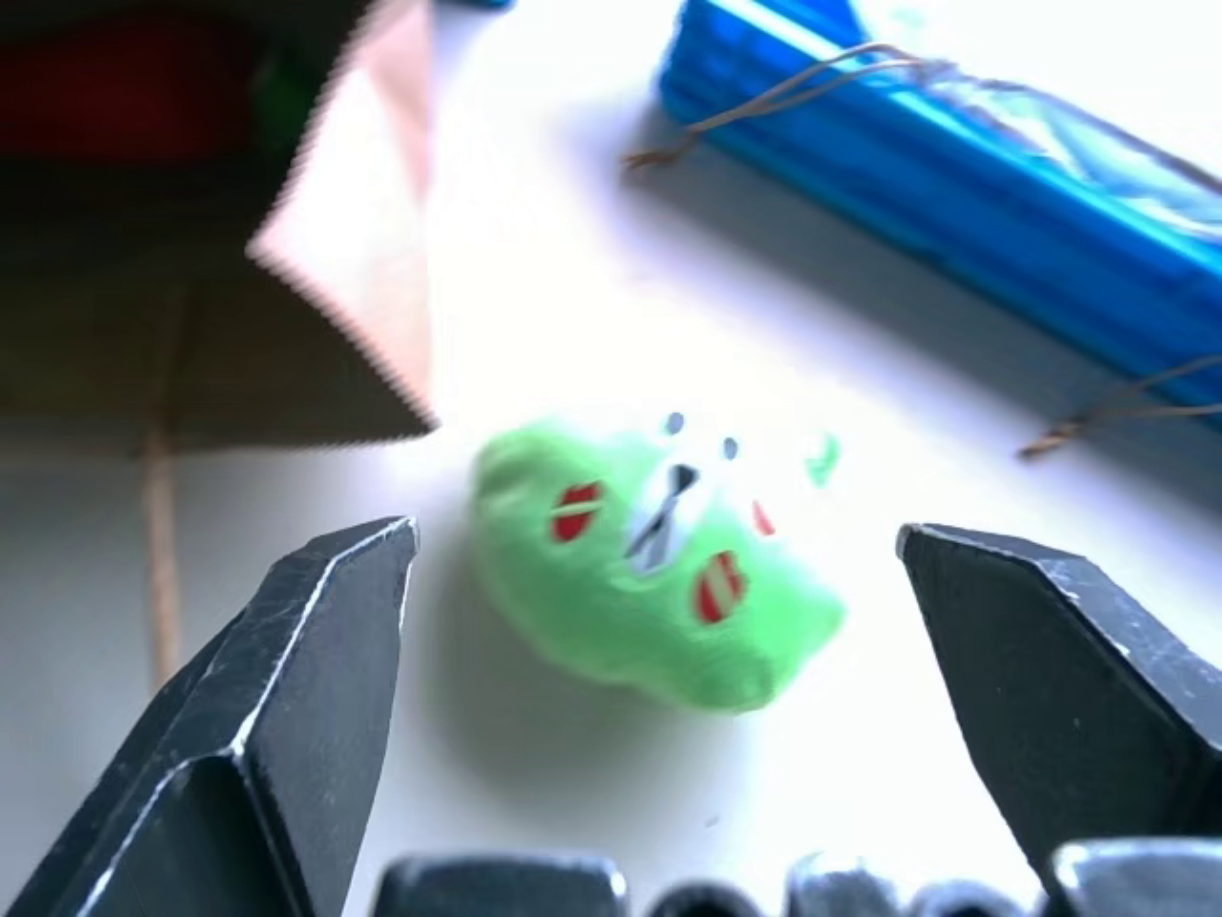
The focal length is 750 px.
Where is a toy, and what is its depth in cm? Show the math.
Position in the image: (634, 553)
Edges: (566, 419), (728, 710)
Span in pixels = √((728 - 566)² + (710 - 419)²) = 333 px
Physical span ≈ 7.5 cm
Distance = focal length · physical span / span in pixels = 750 · 7.5 / 333 = 16.9 cm
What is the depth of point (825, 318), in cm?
26.9
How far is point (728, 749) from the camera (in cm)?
18.3
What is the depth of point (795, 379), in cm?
25.1
